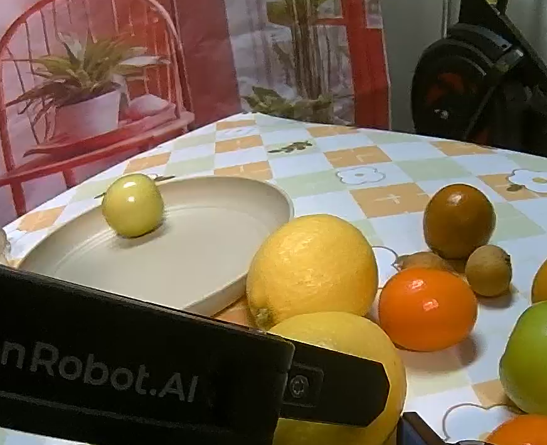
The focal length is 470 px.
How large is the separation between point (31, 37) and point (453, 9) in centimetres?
129.6

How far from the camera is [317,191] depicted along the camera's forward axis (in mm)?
383

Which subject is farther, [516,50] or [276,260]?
[516,50]

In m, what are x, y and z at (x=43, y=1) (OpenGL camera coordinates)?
(-0.472, 0.474, -0.804)

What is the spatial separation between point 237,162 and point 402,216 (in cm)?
21.2

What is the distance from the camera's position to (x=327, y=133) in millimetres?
534

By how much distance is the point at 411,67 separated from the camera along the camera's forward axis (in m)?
1.518

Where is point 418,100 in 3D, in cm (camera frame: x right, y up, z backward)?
(44.7, 40.3, -141.6)

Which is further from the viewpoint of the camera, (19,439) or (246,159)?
(246,159)

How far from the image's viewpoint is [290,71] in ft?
3.497

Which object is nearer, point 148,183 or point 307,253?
point 307,253

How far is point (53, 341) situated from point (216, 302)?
0.565 ft

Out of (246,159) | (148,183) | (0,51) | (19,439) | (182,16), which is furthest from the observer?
(182,16)

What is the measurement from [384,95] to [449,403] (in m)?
1.092

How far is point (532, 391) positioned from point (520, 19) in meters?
1.465

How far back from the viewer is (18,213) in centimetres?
93.9

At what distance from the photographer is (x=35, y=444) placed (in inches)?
7.20

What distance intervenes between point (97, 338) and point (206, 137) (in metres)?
0.566

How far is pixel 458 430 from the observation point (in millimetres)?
155

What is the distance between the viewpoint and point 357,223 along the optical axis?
0.321 metres

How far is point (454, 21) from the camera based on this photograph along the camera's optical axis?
1.437 meters

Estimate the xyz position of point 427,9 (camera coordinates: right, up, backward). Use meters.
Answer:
(0.504, 0.764, -1.452)

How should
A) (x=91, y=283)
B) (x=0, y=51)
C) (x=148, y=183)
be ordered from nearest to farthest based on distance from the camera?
(x=91, y=283), (x=148, y=183), (x=0, y=51)
